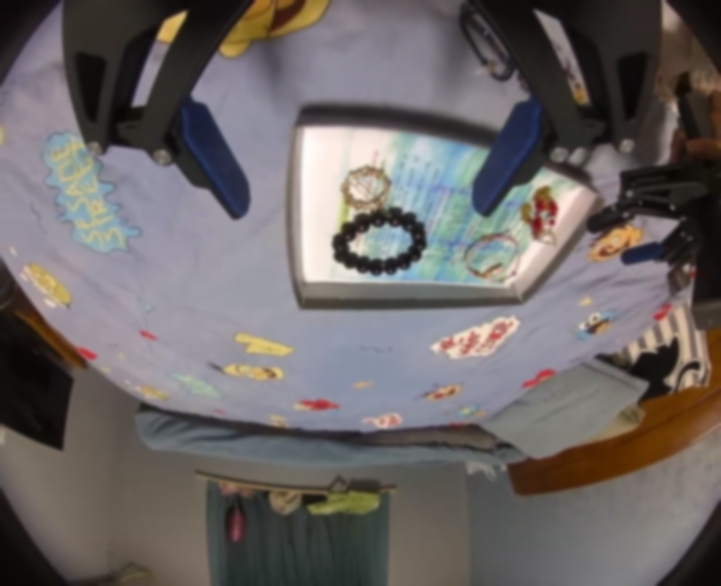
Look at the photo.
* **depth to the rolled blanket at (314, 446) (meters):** 0.991
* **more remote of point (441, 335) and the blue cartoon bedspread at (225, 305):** point (441, 335)
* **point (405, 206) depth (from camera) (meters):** 0.235
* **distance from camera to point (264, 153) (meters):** 0.179
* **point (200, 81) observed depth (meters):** 0.122
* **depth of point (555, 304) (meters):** 0.390
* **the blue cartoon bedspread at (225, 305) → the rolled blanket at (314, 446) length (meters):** 0.908
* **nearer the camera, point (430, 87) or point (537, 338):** point (430, 87)
